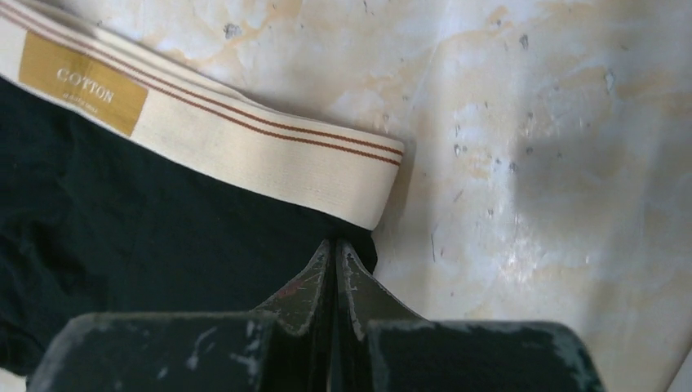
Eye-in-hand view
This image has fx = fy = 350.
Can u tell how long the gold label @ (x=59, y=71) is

around 5.7 cm

